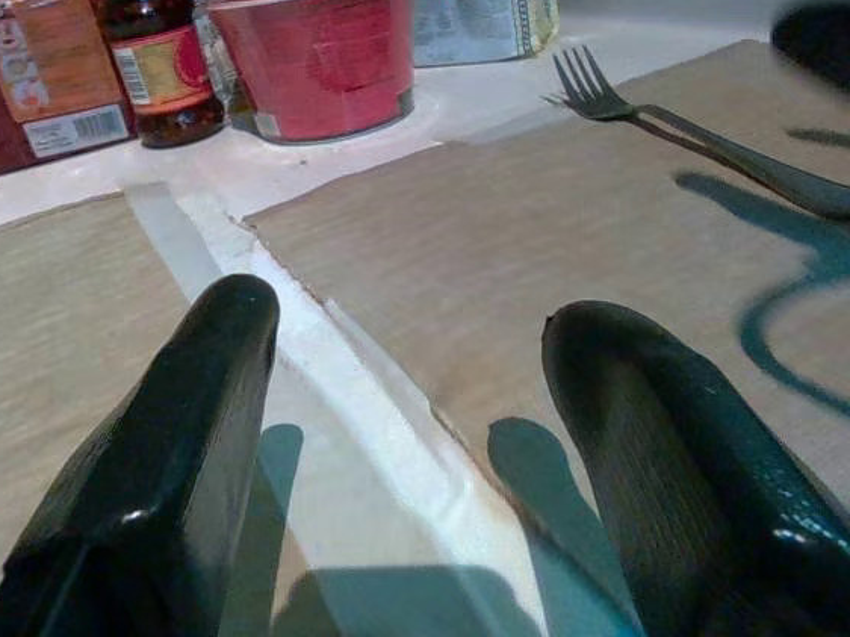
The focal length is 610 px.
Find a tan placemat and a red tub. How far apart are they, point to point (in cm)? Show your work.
Tan placemat: at (549, 229), depth ≈ 22.5 cm
Red tub: at (316, 49), depth ≈ 33.3 cm
Offset across the image ≈ 14.3 cm
Depth offset = 33.3 − 22.5 = 10.8 cm
Total distance = √(offset across the image² + depth offset²) = √(14.3² + 10.8²) = 17.9 cm
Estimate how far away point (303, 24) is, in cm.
32.5
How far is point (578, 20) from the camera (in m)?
0.508
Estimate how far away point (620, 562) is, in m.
0.082
